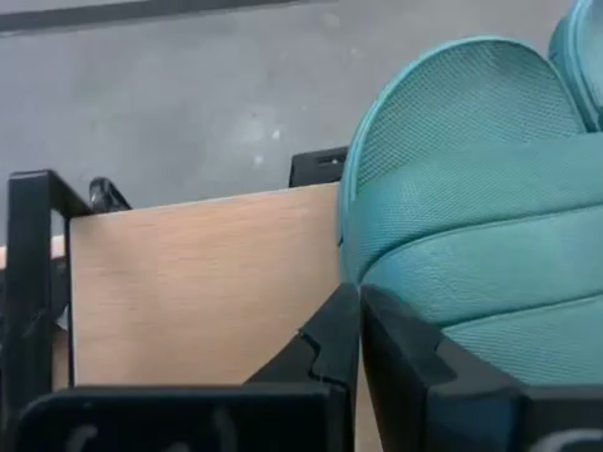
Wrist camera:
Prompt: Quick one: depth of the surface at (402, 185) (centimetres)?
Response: 12.4 centimetres

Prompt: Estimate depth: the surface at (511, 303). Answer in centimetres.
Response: 10.6 centimetres

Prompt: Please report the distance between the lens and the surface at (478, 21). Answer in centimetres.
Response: 149.9 centimetres

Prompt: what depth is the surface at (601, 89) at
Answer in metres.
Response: 0.154 metres

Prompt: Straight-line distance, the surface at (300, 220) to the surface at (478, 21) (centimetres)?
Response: 169.0 centimetres

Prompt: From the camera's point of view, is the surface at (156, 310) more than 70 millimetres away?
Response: yep

